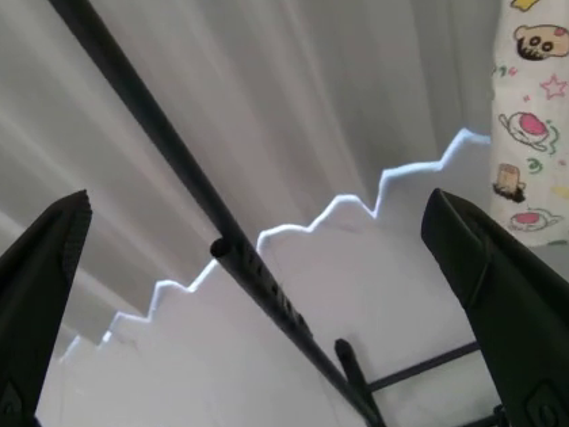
Relative to the camera, the spot at (149, 71) sits at a depth of 89 cm.
Depth-wise, of the spot at (118, 312) and the spot at (325, 137), the nearer is the spot at (325, 137).
The scene depth at the spot at (165, 61) is 89 cm.
From where the picture was taken, the spot at (374, 267) is about 120 cm away.
The spot at (182, 397) has a depth from the camera of 115 cm.
Seen from the camera, the spot at (416, 292) lies at a depth of 112 cm.
